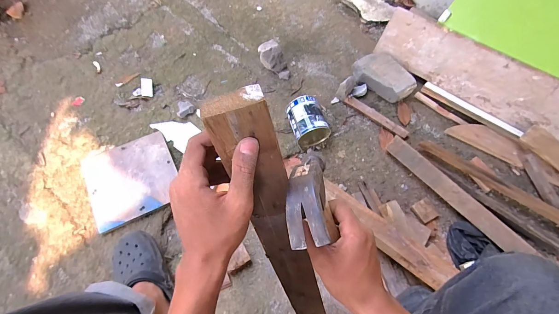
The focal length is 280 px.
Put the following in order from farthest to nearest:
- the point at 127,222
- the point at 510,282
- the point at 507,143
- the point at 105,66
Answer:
the point at 105,66
the point at 507,143
the point at 127,222
the point at 510,282

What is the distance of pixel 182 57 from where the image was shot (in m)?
1.096

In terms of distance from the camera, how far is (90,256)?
0.760m

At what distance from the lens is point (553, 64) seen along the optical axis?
88.0cm

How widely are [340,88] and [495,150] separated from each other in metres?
0.539

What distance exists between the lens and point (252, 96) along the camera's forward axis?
240 mm

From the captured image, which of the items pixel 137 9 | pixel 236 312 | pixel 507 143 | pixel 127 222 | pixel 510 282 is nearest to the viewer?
pixel 510 282

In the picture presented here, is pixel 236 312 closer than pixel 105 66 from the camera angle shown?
Yes

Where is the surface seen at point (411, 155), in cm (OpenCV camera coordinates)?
(39.5, -0.3, 83.9)

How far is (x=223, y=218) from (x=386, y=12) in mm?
1248

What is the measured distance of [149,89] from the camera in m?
1.016

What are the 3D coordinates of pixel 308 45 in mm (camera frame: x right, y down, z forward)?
(116, -450, 1130)

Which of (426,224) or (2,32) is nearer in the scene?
(426,224)

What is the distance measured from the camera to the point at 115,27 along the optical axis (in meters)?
1.188

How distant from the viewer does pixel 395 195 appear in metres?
0.856

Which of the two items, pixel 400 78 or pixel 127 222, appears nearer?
pixel 127 222

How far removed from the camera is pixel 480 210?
2.533 ft

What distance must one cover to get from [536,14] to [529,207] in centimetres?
61.0

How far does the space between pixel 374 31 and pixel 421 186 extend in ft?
2.216

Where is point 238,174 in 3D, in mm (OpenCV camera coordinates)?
(-36, 15, 247)

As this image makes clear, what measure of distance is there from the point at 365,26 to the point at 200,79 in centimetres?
71.1

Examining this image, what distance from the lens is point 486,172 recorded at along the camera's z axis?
846mm

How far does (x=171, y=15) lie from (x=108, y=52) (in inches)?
11.79
